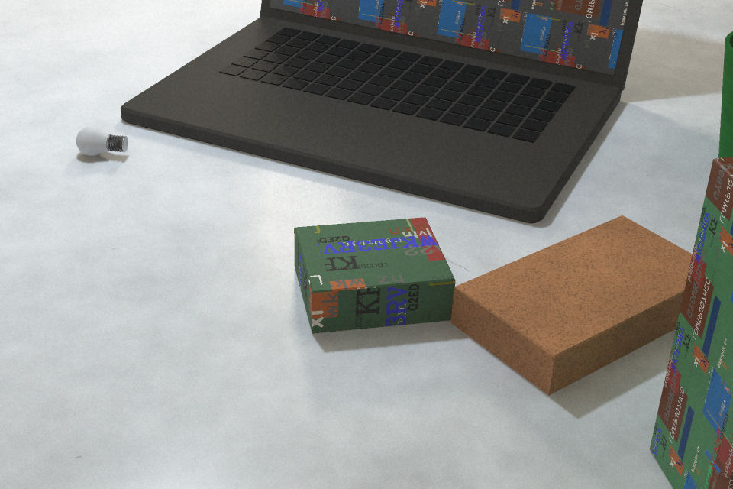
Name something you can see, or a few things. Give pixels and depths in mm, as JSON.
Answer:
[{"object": "bulb", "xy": [99, 141], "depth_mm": 779}]

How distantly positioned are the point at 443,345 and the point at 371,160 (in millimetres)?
199

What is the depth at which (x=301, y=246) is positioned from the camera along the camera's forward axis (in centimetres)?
64.3

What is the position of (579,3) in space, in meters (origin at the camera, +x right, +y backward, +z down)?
(0.170, -0.886, -0.192)

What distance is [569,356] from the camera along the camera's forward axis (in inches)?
22.63

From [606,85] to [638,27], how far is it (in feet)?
0.58

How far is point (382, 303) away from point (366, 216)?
0.407 feet

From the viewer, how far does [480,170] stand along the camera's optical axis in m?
0.77

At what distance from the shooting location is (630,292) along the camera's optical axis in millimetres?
617

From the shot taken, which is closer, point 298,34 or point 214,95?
point 214,95

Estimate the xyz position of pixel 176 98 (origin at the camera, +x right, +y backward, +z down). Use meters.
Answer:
(-0.145, -0.849, -0.112)

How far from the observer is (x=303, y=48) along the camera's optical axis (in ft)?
3.08

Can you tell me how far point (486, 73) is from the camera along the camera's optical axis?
35.56 inches

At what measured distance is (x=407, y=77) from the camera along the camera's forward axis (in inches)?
35.12

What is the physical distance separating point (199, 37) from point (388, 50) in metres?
0.17

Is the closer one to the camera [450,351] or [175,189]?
[450,351]

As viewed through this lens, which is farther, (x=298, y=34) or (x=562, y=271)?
(x=298, y=34)

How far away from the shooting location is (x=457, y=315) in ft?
2.05
